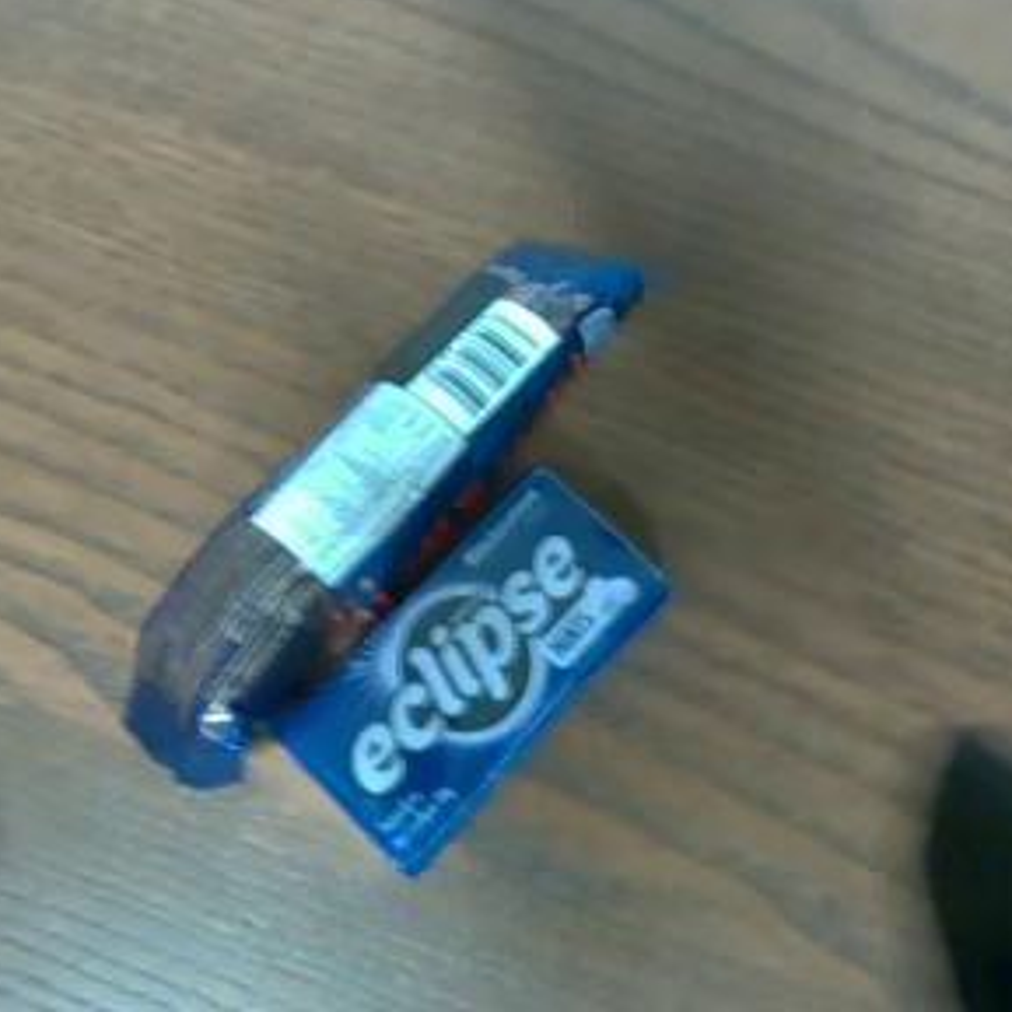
the blue pack near x=463, y=677 breadth	3.6 cm.
the blue pack near x=463, y=677 end-to-end length	7.5 cm.
camera depth of the blue pack near x=463, y=677	22.0 cm.
